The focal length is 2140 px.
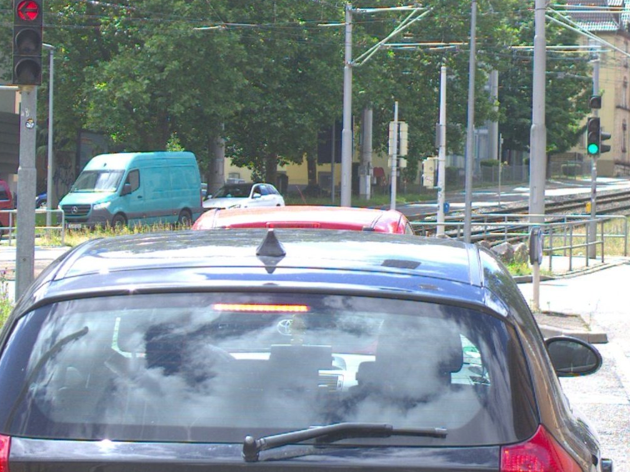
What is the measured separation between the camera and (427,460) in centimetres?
448

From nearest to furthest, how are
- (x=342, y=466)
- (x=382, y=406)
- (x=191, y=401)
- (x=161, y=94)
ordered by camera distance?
(x=342, y=466) → (x=382, y=406) → (x=191, y=401) → (x=161, y=94)

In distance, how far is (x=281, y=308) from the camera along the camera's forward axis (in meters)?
4.76

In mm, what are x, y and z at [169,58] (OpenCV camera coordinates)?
(-4879, -5930, 71744)

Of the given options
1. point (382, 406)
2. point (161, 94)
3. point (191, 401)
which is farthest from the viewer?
point (161, 94)

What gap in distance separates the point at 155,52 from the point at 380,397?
73309 mm

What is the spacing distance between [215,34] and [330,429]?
65.7m

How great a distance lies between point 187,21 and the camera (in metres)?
71.9

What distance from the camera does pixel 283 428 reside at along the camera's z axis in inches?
183

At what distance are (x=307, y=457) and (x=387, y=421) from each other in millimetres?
732

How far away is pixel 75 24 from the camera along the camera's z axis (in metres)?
73.2

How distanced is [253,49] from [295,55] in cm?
367

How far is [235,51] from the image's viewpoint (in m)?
71.0

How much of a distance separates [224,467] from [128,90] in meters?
66.4

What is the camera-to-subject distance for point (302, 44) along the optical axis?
242 ft

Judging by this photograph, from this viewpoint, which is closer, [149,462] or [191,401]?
[149,462]

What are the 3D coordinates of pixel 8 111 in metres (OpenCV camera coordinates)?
(-11.35, -4.57, 79.00)

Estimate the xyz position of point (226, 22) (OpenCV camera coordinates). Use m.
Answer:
(-2.91, -7.01, 70.54)

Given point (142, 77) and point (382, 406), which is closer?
point (382, 406)

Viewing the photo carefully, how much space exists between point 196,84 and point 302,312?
67.1m

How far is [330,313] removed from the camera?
462cm

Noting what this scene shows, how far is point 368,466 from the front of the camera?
427cm
